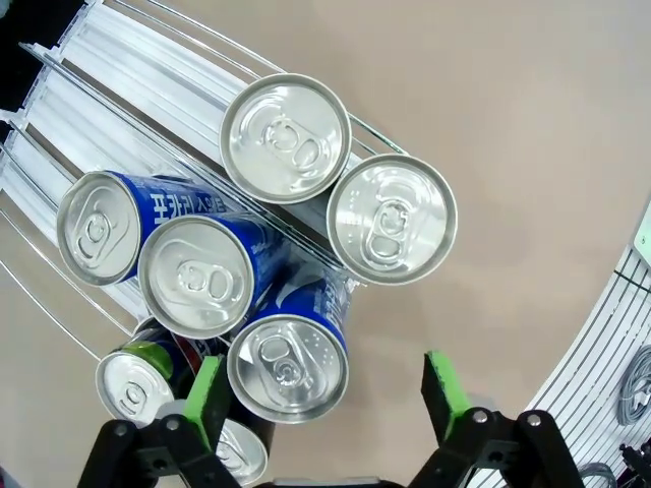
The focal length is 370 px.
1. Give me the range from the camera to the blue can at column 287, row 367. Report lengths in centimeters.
14.5cm.
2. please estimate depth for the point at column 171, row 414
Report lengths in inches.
3.9in.
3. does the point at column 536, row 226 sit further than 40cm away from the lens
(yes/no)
No.
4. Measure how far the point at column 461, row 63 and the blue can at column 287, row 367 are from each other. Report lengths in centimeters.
27.1cm.
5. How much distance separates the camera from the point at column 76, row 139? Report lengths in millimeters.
269mm.
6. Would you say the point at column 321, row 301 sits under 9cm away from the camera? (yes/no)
No.
